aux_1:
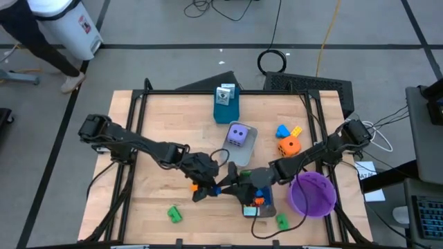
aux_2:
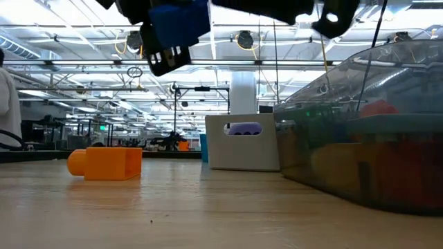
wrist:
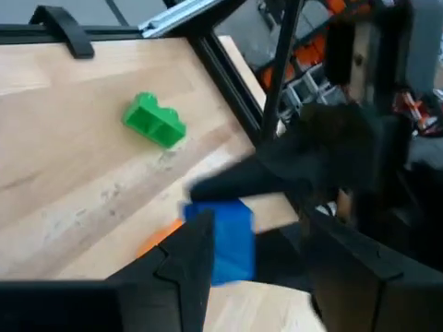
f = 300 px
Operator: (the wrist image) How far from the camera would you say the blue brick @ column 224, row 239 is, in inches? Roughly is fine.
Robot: Looks like 5 in.
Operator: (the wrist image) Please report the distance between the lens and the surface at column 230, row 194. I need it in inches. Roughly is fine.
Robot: The surface at column 230, row 194 sits about 5 in away.
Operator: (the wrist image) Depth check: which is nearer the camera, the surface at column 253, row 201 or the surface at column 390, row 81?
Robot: Pretty sure it's the surface at column 390, row 81.
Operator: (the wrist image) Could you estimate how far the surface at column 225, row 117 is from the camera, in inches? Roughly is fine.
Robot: That's 20 in.
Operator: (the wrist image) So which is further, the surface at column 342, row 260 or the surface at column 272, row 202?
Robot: The surface at column 272, row 202 is farther.
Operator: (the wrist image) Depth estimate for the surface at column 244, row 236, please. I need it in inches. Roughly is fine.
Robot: Around 5 in.
